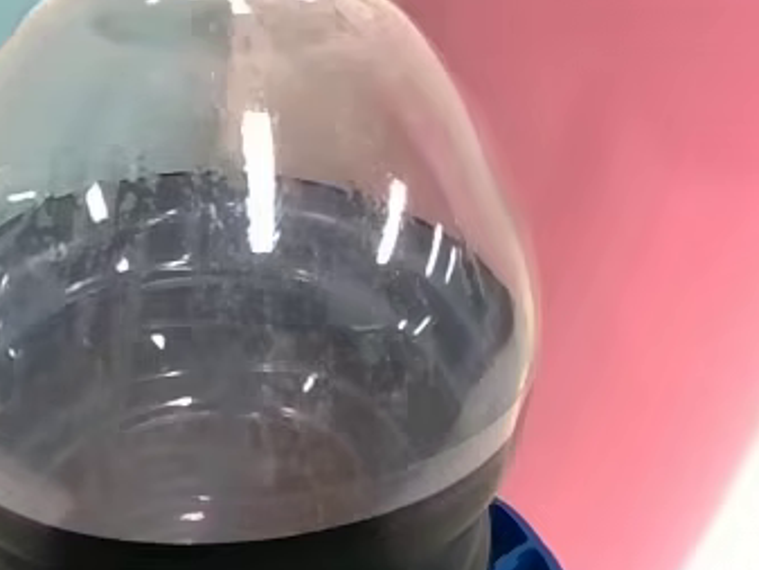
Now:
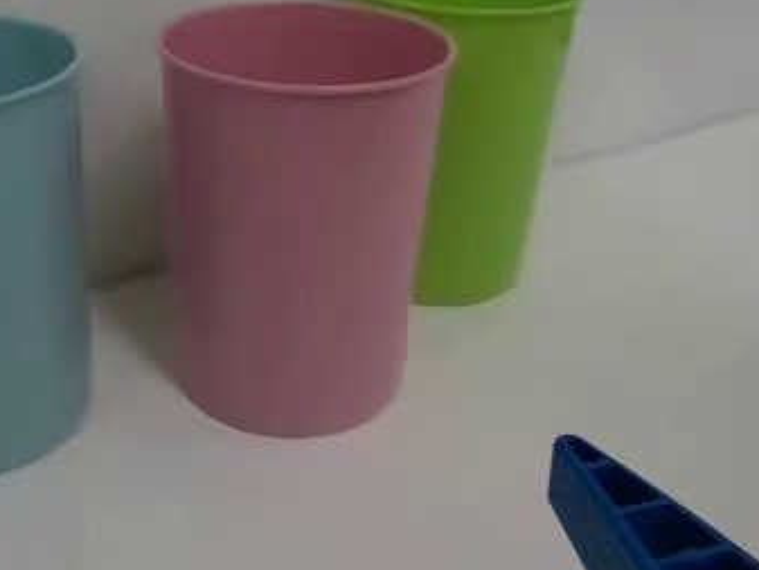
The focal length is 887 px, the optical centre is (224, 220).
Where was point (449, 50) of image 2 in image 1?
out of view
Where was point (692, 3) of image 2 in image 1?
out of view
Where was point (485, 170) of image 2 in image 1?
out of view
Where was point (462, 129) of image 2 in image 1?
out of view
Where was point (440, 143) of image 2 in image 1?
out of view
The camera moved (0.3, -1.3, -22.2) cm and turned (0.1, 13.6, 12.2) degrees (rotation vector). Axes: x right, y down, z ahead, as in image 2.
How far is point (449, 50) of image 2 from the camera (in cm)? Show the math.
Same point in image 1: out of view, so can't triangulate
Estimated depth ≈ 47.0 cm
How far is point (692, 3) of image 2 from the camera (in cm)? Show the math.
Same point in image 1: out of view, so can't triangulate
Estimated depth ≈ 82.7 cm
